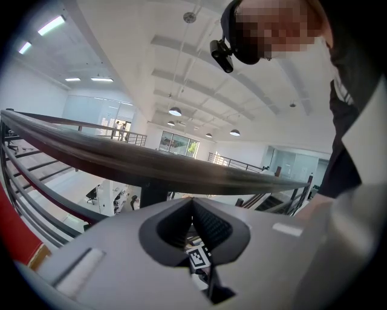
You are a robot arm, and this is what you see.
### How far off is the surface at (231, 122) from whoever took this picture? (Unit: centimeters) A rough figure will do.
525 cm

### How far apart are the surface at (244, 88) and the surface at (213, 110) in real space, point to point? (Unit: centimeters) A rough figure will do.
226 cm

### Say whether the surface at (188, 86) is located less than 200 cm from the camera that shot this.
No

